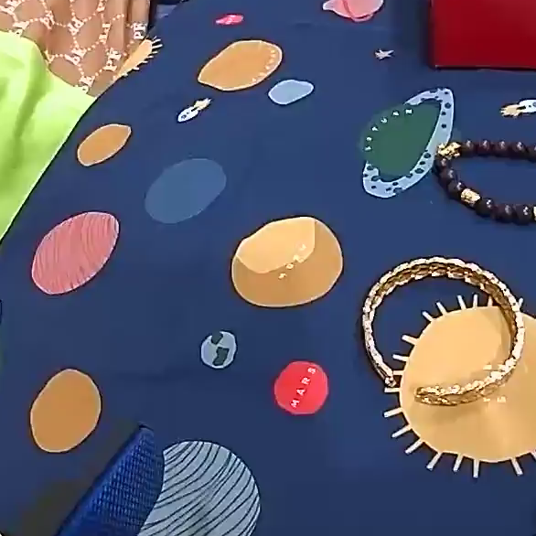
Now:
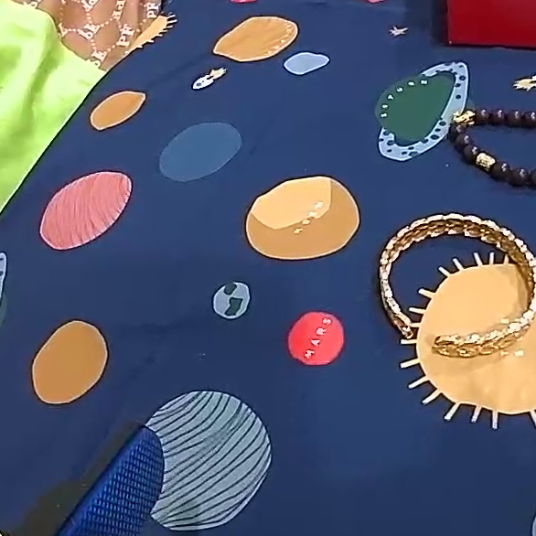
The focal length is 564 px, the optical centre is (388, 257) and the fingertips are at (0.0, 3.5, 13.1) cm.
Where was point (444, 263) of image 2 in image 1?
[428, 307]
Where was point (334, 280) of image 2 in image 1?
[318, 327]
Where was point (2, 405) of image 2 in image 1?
[2, 452]
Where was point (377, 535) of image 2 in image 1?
out of view
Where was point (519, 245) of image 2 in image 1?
[501, 288]
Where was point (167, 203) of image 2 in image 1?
[154, 247]
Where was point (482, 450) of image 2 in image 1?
[464, 498]
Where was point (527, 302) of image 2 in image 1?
[510, 347]
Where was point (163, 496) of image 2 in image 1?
out of view
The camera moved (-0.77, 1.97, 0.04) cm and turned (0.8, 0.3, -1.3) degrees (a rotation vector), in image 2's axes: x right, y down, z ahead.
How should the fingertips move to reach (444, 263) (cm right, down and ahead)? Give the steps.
Match in image 1: (428, 307)
Lens distortion: small
Without the rotation = (428, 307) rotated by (-0.8, -0.3, 1.3) degrees = (424, 316)
Parallax in y = 316 - 263 = 53 px
Pixels from centre = 316 - 257 = 59 px
Depth = (focal length · move down - pixels from centre · move ahead) / parallax = (564 · 1.97 - 59 · 0.04) / 53 = (1111.08 - 2.36) / 53 = 1108.72 / 53 = 20.9 cm
Right of the camera = (x - centre x) · depth / focal length = (444 - 388) · 20.9 / 564 = 2.1 cm
Down from the camera = (y - centre y) · depth / focal length = (263 - 257) · 20.9 / 564 = 0.2 cm
Offset = (right, down, depth) - fingertips = (2.1, 0.2, 20.9) - (0.0, 3.5, 13.1) = (2.1, -3.3, 7.8) cm
Would closing now pinch that exact spot? no
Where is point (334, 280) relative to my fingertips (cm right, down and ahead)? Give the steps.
Match in image 1: (318, 327)
Lens distortion: small
Without the rotation = (318, 327) rotated by (-0.8, -0.3, 1.3) degrees = (313, 333)
Parallax in y = 333 - 280 = 53 px
Pixels from centre = 333 - 257 = 76 px
Depth = (focal length · move down - pixels from centre · move ahead) / parallax = (564 · 1.97 - 76 · 0.04) / 53 = (1111.08 - 3.04) / 53 = 1108.04 / 53 = 20.9 cm
Right of the camera = (x - centre x) · depth / focal length = (334 - 388) · 20.9 / 564 = -2.0 cm
Down from the camera = (y - centre y) · depth / focal length = (280 - 257) · 20.9 / 564 = 0.9 cm
Offset = (right, down, depth) - fingertips = (-2.0, 0.9, 20.9) - (0.0, 3.5, 13.1) = (-2.0, -2.6, 7.8) cm
Would closing now pinch that exact spot? no
